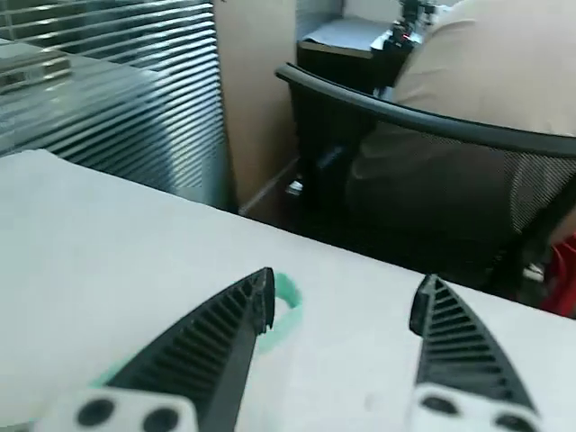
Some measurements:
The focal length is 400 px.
<question>The point at <356, 35> nearer to the lens than the pouch at <286, 306>?</question>
<answer>nope</answer>
<question>Say the depth of the point at <401, 229>. No need to be exact. Spell it out.</question>
<answer>seventy-eight centimetres</answer>
<question>Distance of the pouch at <286, 306> relative to the point at <295, 370>? No need to be exact. Spell it out.</question>
<answer>eight centimetres</answer>
<question>Length of the straight line joining the point at <356, 35> and the point at <223, 133>? No need to be exact. Spell it out.</question>
<answer>seventy-seven centimetres</answer>
<question>The point at <125, 136> or the point at <260, 148>, which one's closer?</question>
<answer>the point at <125, 136></answer>
